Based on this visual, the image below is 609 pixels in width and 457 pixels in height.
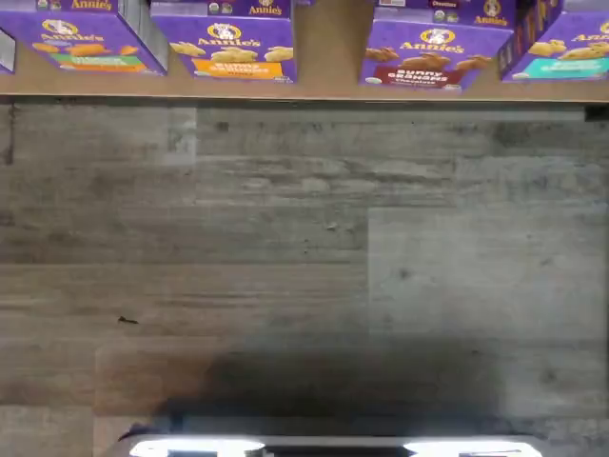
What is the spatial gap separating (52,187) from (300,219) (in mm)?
357

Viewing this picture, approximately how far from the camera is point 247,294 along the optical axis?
2.679ft

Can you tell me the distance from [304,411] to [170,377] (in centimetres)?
19.4

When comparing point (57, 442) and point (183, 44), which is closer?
point (183, 44)

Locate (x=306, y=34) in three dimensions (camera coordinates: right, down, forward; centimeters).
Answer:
(-0.8, -27.0, 76.1)

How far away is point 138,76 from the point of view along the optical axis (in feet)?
2.483

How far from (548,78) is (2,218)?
2.539 ft

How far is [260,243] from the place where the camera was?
0.820m

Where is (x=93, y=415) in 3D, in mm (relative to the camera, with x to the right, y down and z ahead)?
(-307, 247, 810)

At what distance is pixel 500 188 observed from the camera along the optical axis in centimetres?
82.2

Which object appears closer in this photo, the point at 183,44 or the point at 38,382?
the point at 183,44

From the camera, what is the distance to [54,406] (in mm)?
811

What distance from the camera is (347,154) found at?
2.710 feet

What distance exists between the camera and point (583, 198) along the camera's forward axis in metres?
0.820

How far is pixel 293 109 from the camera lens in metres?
0.829

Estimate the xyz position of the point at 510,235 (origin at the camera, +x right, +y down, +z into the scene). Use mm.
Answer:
(281, -5, 818)

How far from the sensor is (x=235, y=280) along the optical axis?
0.818 m

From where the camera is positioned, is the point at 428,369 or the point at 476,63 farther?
the point at 428,369

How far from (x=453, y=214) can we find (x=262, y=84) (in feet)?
1.059

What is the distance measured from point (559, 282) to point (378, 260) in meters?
0.256

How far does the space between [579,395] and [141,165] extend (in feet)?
2.290
